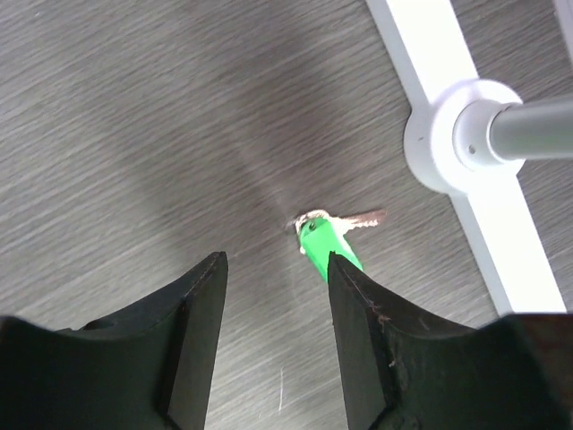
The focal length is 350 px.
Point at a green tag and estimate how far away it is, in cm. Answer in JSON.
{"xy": [319, 237], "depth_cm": 19.7}
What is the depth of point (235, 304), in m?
0.201
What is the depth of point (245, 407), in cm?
21.1
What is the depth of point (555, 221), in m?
0.215
